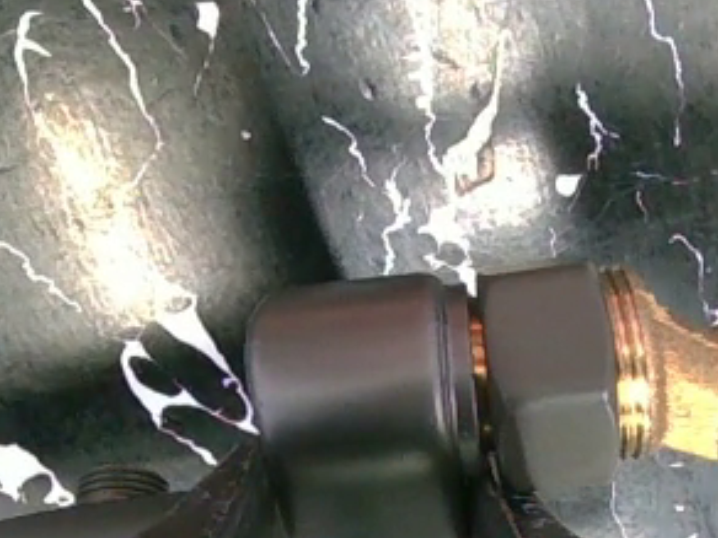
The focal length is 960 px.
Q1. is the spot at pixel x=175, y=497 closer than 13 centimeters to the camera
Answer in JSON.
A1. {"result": false}

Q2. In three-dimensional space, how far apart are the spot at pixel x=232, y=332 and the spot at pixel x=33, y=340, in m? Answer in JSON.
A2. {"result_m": 0.047}

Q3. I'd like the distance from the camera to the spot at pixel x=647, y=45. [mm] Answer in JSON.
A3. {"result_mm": 221}

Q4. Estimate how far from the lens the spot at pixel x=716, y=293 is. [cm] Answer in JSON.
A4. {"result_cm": 24.1}

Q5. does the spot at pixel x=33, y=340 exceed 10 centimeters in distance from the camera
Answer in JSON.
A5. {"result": true}

